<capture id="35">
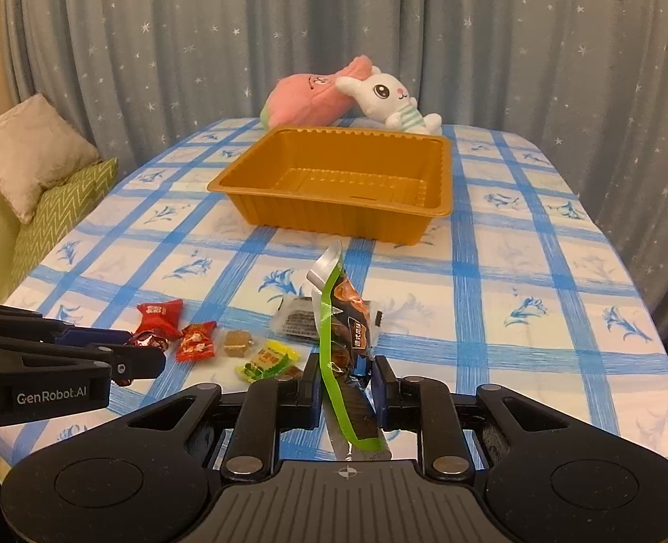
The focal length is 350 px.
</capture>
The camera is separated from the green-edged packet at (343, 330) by 13.8 centimeters.
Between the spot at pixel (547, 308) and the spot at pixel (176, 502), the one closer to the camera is the spot at pixel (176, 502).
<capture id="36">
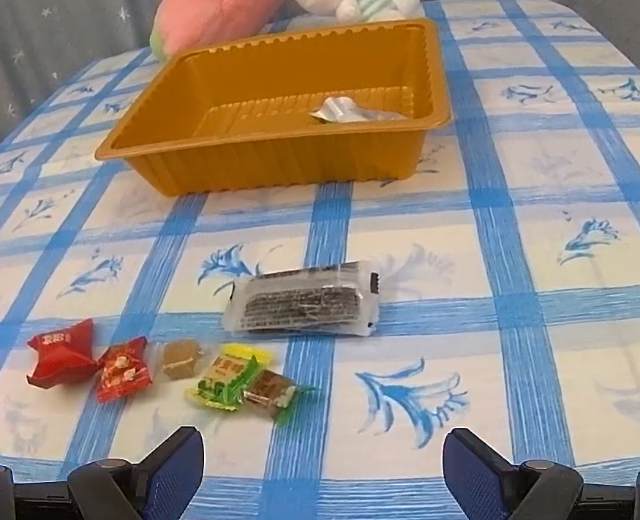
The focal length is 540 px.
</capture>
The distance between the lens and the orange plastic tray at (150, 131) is 46.2 centimeters.
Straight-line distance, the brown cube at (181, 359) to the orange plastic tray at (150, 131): 24.8 centimeters.
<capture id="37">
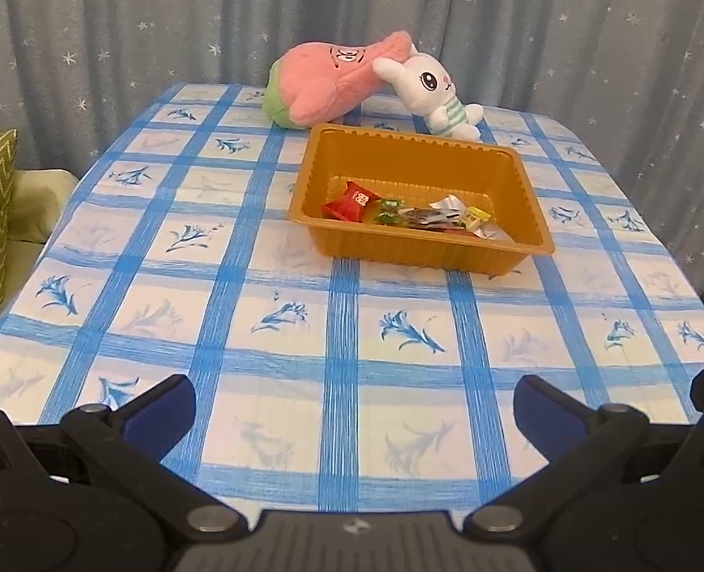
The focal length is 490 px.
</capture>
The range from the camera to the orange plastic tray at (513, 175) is 57.6 centimeters.
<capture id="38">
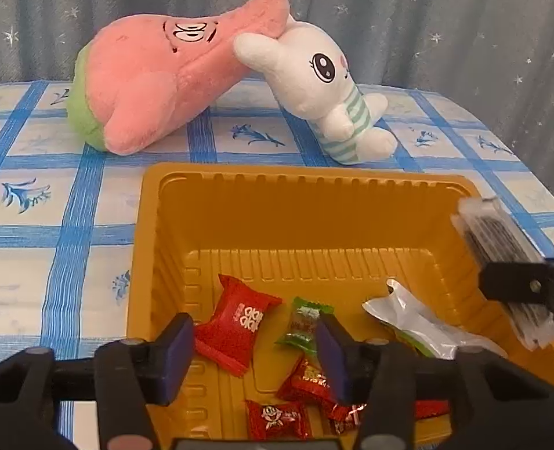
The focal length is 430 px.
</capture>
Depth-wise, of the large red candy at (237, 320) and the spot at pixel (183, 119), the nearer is the large red candy at (237, 320).
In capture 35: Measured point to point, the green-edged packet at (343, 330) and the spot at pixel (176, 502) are 10.0 centimeters apart.
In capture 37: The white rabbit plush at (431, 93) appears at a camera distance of 65.8 centimeters.
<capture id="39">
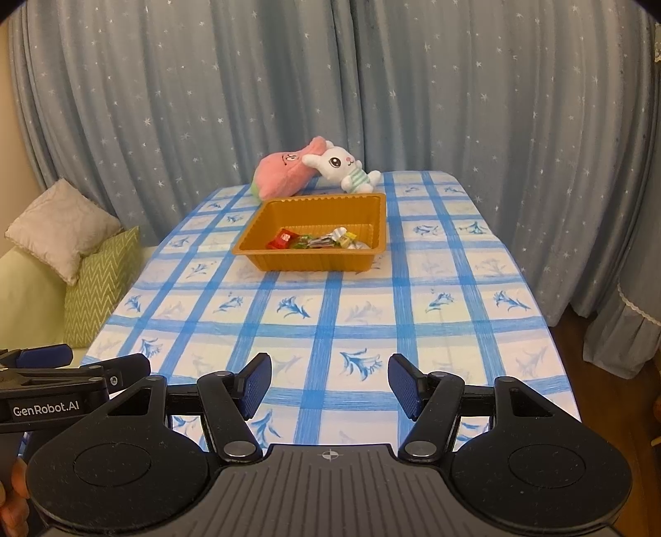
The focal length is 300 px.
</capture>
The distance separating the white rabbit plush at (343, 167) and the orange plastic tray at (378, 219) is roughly 21.6 centimeters.
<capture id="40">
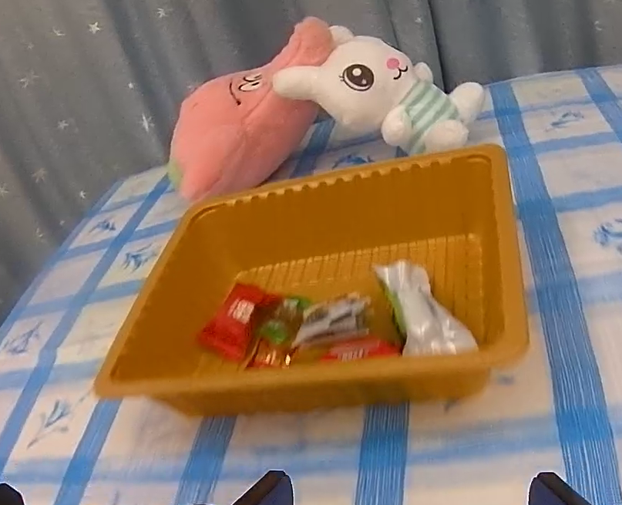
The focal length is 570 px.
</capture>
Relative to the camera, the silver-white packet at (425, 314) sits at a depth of 34.8 centimeters.
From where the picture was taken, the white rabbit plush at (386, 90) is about 51.8 centimeters away.
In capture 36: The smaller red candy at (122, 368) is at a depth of 28.7 centimeters.
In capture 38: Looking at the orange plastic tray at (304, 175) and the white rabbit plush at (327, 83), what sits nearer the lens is the orange plastic tray.
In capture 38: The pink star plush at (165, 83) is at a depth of 36.1 centimeters.
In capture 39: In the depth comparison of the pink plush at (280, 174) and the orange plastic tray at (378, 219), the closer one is the orange plastic tray.
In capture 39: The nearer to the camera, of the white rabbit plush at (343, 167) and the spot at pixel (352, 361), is the spot at pixel (352, 361).
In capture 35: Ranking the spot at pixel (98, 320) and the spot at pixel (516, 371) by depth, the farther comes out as the spot at pixel (98, 320).
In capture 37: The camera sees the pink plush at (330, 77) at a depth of 67.1 centimeters.
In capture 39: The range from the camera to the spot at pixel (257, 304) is 51.1 centimeters.
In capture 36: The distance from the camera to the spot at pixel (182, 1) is 62.0 centimeters.
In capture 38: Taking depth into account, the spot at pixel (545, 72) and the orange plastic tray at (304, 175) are 85.4 centimeters apart.
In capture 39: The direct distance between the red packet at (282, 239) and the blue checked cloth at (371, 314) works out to 25.9 centimeters.
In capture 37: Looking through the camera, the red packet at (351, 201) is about 55.3 centimeters away.
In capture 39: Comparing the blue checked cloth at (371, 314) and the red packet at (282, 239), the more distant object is the red packet.
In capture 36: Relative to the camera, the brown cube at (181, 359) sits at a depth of 29.7 centimeters.
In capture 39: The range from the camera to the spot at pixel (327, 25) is 64.3 centimeters.
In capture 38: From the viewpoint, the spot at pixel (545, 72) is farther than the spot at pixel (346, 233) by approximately 47.4 centimeters.
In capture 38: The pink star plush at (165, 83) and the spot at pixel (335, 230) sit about 19.5 centimeters from each other.
